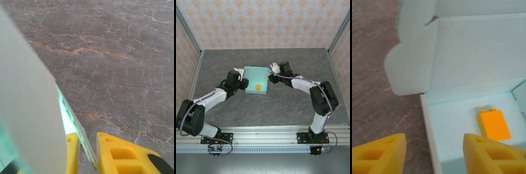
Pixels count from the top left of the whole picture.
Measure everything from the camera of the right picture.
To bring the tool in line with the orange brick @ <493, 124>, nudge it right.
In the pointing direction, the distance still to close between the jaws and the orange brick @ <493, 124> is 81 mm.
